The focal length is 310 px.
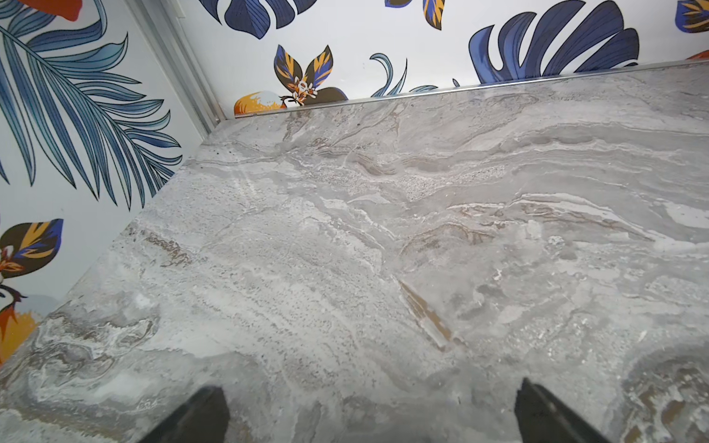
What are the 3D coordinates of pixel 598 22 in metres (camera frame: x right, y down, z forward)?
(0.287, -0.219, 0.353)

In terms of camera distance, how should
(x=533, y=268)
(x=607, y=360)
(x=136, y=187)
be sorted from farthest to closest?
(x=136, y=187) → (x=533, y=268) → (x=607, y=360)

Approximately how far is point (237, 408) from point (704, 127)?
39.9cm

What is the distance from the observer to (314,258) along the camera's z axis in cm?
23.4

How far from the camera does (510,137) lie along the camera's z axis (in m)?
0.290

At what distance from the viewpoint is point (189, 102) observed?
448 mm

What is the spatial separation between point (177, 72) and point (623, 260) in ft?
1.678

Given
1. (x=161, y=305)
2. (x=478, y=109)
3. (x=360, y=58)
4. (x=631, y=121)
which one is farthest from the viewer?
(x=360, y=58)

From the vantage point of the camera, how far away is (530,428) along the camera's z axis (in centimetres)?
8.6

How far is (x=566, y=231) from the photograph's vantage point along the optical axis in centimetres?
20.1

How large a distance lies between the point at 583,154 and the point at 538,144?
0.120 ft

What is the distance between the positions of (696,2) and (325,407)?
0.530 metres

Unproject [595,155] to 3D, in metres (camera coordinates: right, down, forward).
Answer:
(0.200, -0.051, 0.247)

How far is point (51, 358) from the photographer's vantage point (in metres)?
0.224

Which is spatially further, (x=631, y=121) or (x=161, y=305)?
(x=631, y=121)

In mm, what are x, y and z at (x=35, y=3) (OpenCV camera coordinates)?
(-288, -185, 306)

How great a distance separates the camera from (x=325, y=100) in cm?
46.8

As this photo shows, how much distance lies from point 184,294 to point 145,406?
0.239 feet

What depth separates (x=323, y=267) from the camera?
0.743 feet

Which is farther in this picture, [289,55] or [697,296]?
[289,55]

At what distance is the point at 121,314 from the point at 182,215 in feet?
0.339

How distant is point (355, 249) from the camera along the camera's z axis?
0.759 ft

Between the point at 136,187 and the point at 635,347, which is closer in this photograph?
the point at 635,347
